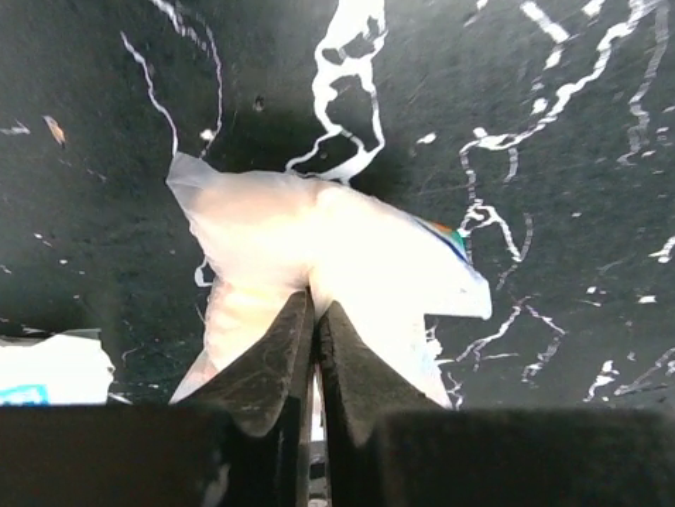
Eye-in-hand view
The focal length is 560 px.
- nearer of the spot at pixel (146, 437) and the spot at pixel (550, 37): spot at pixel (146, 437)
- nearer of the spot at pixel (586, 188) and the spot at pixel (209, 89): spot at pixel (209, 89)
- nearer of the spot at pixel (120, 331) and the spot at pixel (394, 237): spot at pixel (394, 237)
- dist the spot at pixel (586, 188) to the spot at pixel (146, 437) (cm): 18.1
- depth to the spot at pixel (483, 71) (cm): 14.2
- Euclidean the spot at pixel (550, 37)–the spot at pixel (209, 89) (cm): 8.6
